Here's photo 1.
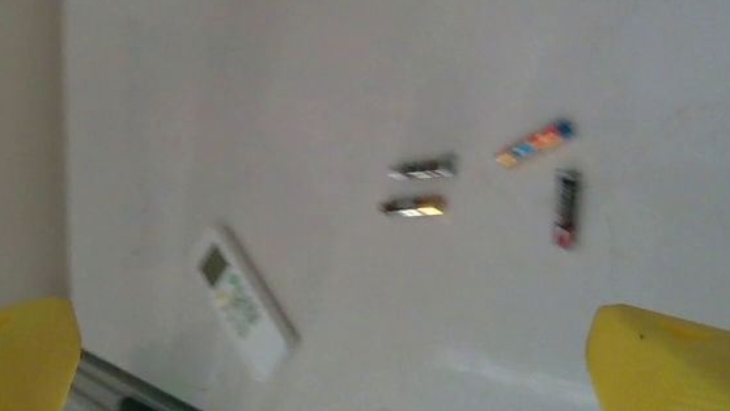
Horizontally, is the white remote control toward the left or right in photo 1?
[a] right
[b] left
b

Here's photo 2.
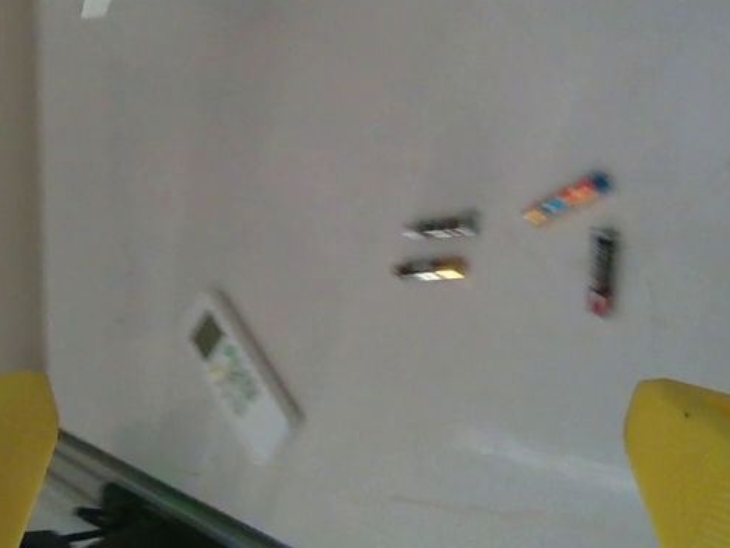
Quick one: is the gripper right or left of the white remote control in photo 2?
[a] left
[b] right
b

